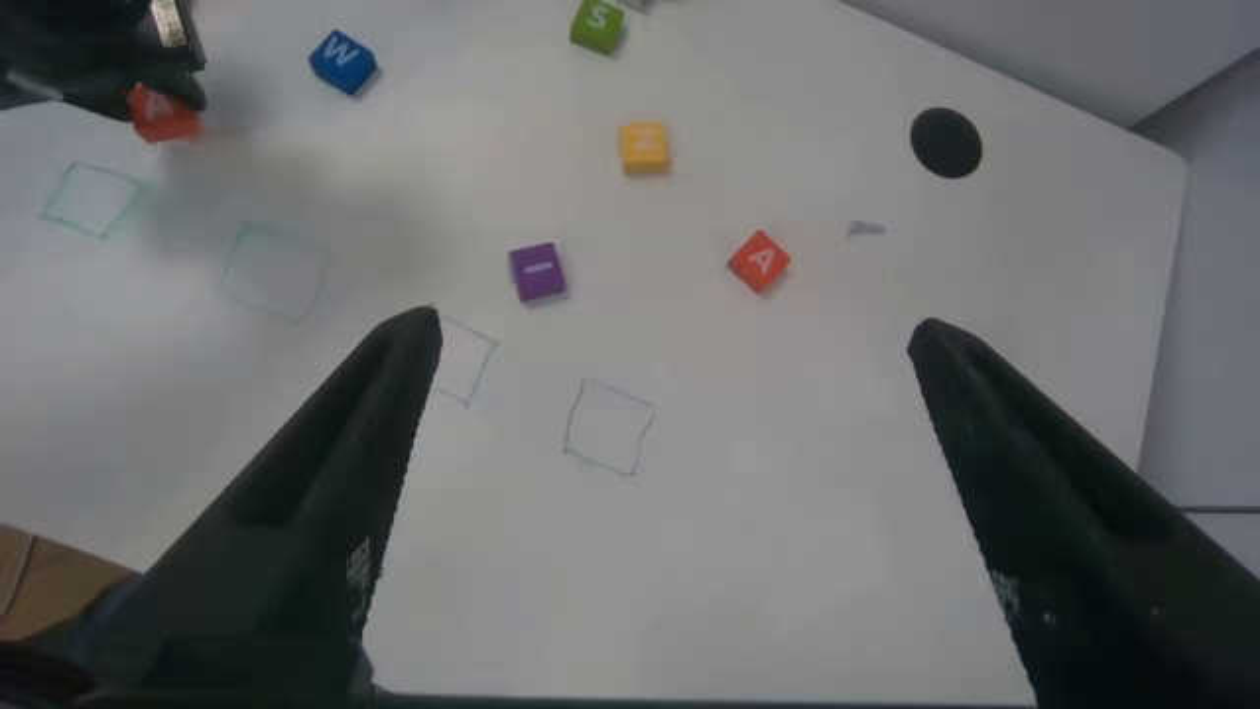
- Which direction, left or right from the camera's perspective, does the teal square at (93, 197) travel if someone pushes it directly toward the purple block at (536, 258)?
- Right.
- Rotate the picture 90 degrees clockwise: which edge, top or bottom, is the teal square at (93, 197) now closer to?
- Top.
